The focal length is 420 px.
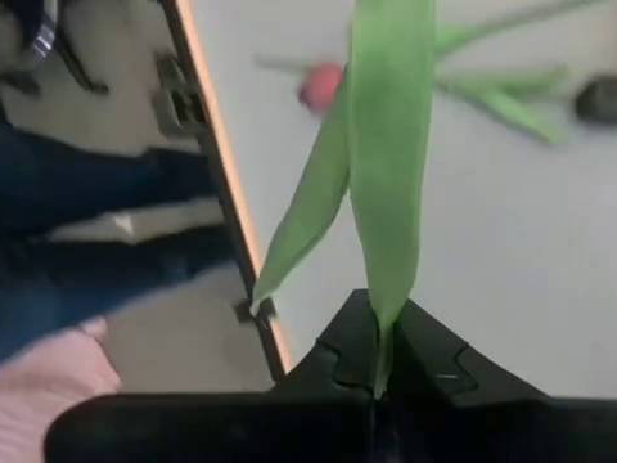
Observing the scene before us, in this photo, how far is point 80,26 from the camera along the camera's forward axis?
163.6cm

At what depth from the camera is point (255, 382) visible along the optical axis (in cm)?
158.6

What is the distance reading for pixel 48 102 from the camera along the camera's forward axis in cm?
178.2

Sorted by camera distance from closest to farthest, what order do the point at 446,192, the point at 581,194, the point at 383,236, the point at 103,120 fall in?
the point at 383,236
the point at 581,194
the point at 446,192
the point at 103,120

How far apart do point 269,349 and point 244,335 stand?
115.2cm

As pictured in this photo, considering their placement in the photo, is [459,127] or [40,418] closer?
[459,127]

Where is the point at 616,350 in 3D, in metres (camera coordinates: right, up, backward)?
(0.244, -0.094, -0.305)

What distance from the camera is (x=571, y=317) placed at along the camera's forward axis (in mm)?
317

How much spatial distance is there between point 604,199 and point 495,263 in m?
0.09

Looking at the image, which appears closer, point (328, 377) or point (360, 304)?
point (328, 377)

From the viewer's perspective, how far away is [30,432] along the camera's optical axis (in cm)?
166.8

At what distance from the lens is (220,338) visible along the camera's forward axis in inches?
63.87

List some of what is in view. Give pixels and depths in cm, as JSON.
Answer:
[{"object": "narrower leaf", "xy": [304, 205], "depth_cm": 10.3}]

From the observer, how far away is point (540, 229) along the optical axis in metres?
0.32

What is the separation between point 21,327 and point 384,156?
2.349 feet

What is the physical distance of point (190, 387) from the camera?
68.11 inches

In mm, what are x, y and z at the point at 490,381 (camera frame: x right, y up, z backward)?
(27, -22, -60)

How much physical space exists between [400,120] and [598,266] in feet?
1.02
